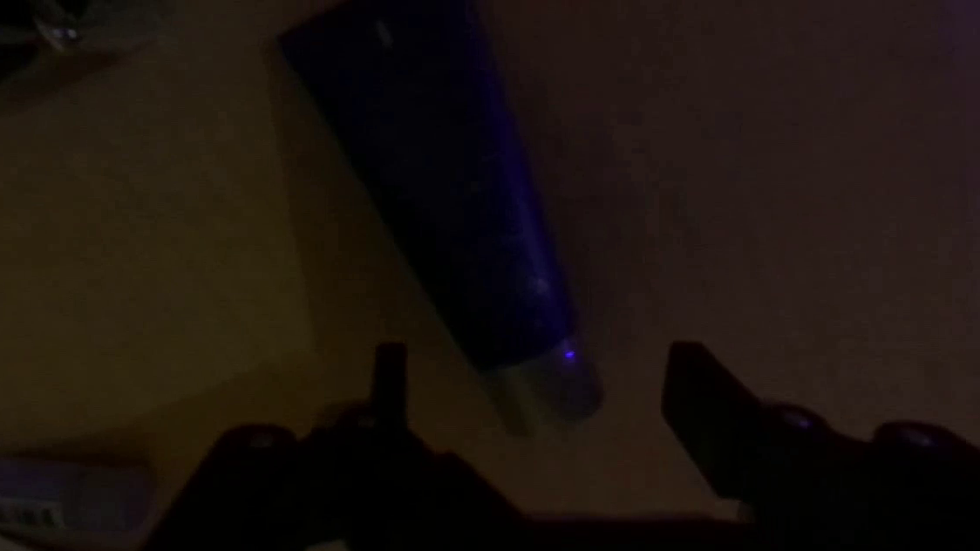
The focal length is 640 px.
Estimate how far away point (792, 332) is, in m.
0.194
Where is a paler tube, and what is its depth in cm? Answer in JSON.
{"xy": [65, 488], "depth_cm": 18.1}
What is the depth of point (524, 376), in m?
0.166
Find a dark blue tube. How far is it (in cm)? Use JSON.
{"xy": [447, 183], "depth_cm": 15.0}
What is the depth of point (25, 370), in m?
0.187
